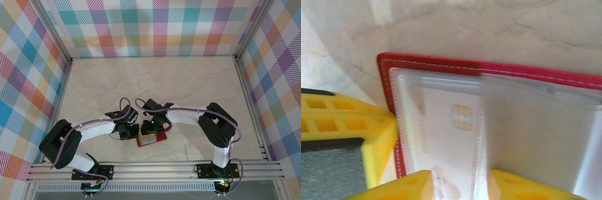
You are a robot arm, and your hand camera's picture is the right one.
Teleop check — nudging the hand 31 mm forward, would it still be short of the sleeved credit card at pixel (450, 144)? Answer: No
